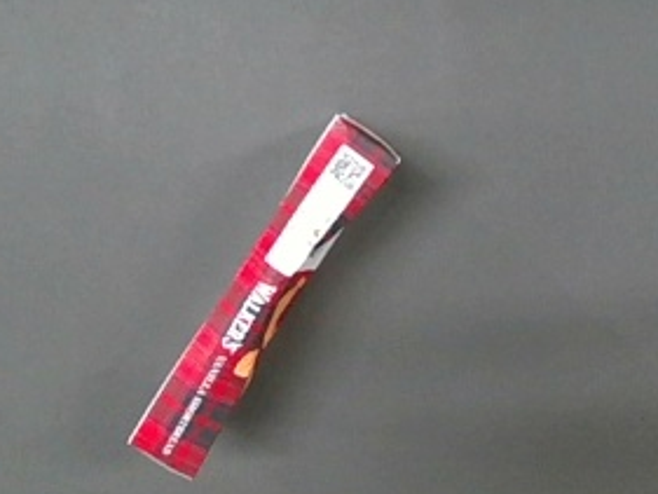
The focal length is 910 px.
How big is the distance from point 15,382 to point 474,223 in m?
0.306

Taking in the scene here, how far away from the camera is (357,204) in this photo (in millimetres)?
486

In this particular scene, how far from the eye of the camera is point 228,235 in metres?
0.564

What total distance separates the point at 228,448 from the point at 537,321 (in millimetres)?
213

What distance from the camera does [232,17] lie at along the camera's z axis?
54.6 centimetres

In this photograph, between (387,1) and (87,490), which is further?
(87,490)

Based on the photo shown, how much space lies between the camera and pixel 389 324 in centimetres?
56.8

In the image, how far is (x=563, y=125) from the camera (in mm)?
546

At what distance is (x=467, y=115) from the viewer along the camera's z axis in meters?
0.548

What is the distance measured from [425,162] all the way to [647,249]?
14.9 cm

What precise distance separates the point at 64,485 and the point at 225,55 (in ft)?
0.964

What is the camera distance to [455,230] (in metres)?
0.558

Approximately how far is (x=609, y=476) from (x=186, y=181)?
0.330 m

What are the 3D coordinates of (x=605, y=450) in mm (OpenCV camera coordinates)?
(179, 132, 577)

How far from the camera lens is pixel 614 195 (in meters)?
0.551

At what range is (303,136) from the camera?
21.74 inches

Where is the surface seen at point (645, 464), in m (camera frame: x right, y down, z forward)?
(0.206, 0.142, 0.577)

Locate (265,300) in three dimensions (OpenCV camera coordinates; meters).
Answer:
(-0.034, 0.030, 0.498)

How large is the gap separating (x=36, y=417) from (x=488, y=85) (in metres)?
0.352
